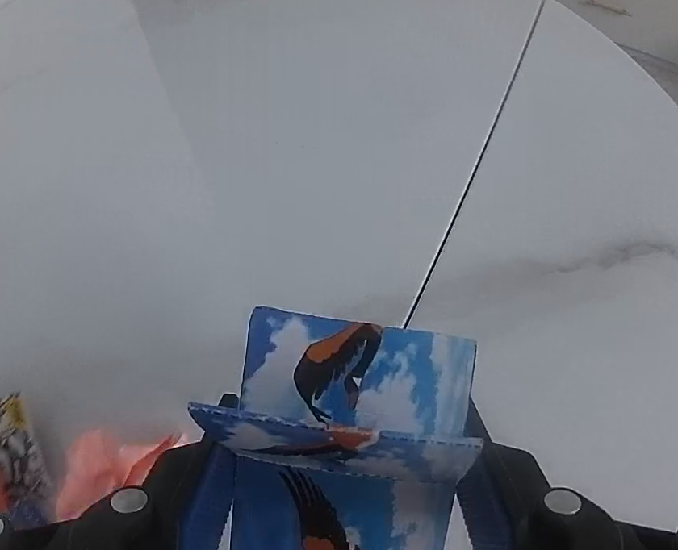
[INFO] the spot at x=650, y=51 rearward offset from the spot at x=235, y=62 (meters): 1.102
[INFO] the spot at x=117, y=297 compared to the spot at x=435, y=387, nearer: spot at x=435, y=387
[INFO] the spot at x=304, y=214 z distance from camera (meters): 0.258
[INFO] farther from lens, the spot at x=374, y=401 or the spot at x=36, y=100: spot at x=36, y=100
